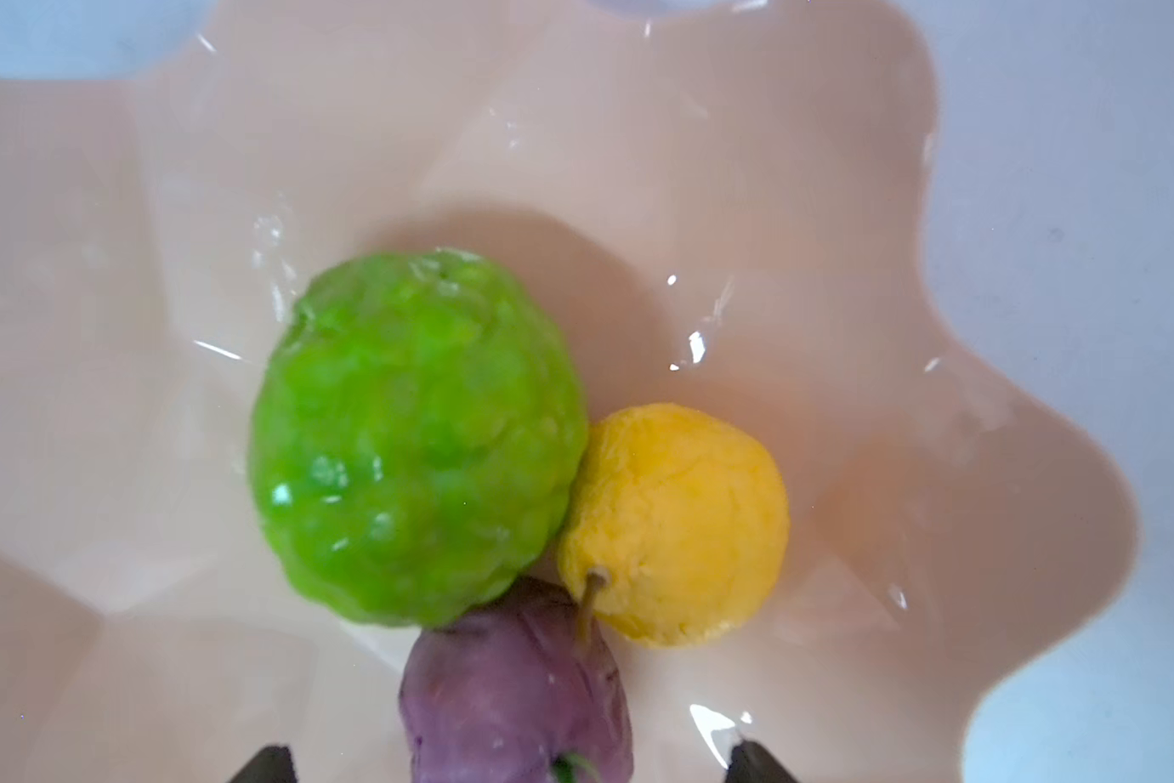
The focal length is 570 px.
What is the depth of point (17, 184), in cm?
11.1
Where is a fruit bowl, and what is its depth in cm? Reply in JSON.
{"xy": [42, 645], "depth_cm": 13.3}
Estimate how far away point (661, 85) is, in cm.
11.5
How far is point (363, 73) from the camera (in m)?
0.117
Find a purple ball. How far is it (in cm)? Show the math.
Position in the image: (501, 701)
Opposite edges: (408, 738), (627, 703)
Apparent size = √((627 − 408)² + (738 − 703)²) = 222 px
Physical size ≈ 4.8 cm
Distance from the camera = focal length × physical size / apparent size = 570 × 4.8 / 222 = 12.3 cm
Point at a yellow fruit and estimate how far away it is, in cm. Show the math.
Position in the image: (677, 513)
Opposite edges: (645, 644), (707, 415)
Apparent size = √((707 − 645)² + (644 − 415)²) = 237 px
Physical size ≈ 4.6 cm
Distance from the camera = focal length × physical size / apparent size = 570 × 4.6 / 237 = 11.1 cm
